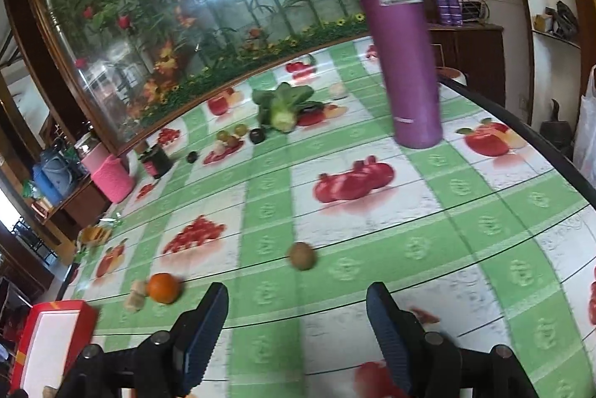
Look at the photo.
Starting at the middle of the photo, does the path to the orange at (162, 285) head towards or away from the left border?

Towards.

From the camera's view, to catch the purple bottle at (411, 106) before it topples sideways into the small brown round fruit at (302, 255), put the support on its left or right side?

Left.

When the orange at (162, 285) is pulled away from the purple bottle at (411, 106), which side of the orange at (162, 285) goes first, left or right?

Left.

